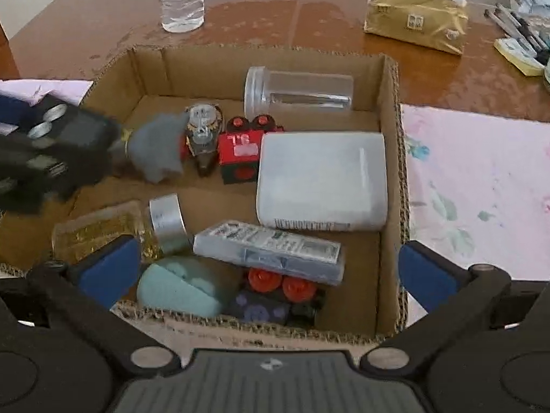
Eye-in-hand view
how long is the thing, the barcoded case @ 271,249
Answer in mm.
Roughly 87 mm
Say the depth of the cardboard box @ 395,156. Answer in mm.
Roughly 250 mm
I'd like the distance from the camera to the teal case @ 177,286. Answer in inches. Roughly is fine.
Roughly 9 in
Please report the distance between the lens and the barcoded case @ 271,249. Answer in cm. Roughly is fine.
Roughly 22 cm
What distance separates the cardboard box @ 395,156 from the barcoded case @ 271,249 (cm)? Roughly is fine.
Roughly 10 cm
